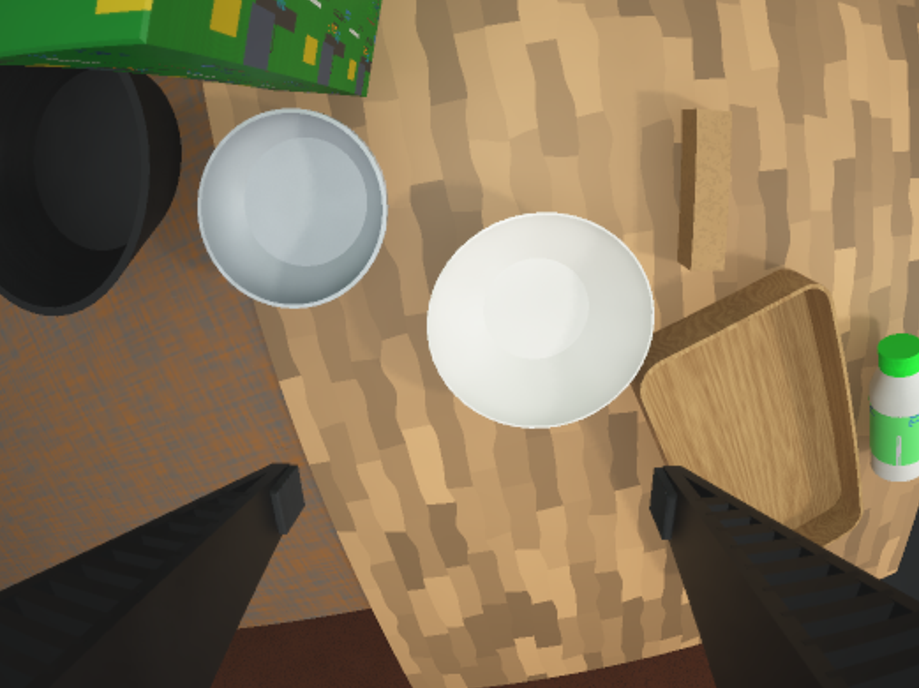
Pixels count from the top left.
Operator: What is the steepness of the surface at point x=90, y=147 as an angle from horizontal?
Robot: approx. 0 degrees
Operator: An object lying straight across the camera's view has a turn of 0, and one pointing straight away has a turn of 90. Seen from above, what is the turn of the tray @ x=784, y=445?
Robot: approx. 62 degrees
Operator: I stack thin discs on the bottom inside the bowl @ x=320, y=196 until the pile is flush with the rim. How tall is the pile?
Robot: approx. 0.025 metres
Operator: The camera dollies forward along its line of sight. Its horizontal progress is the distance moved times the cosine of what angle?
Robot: approx. 68 degrees
